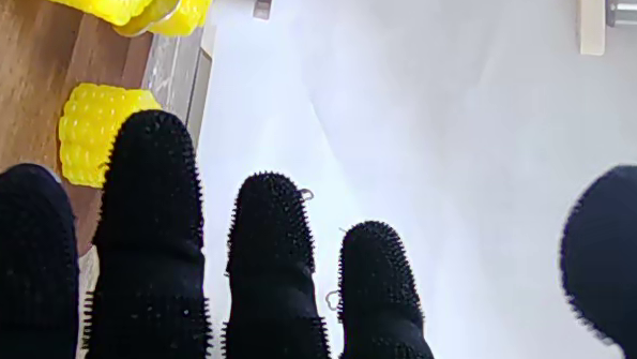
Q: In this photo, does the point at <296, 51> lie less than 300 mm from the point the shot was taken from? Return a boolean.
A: False
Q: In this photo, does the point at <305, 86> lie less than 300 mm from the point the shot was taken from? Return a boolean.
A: False
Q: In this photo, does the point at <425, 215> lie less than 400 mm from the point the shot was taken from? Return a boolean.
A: False
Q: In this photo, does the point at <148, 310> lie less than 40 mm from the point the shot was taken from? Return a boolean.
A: False
